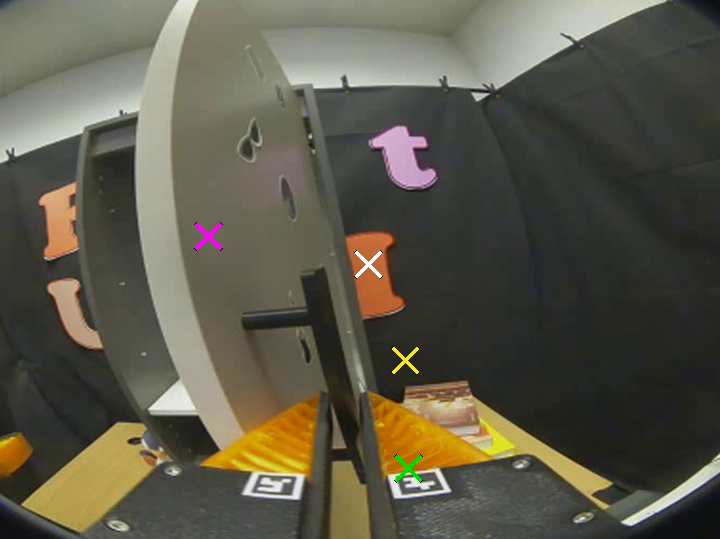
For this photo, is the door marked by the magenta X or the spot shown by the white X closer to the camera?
the door marked by the magenta X
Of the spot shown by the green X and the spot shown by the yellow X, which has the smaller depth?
the spot shown by the green X
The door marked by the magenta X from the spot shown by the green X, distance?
9.7 cm
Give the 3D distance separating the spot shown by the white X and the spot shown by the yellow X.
38.0 cm
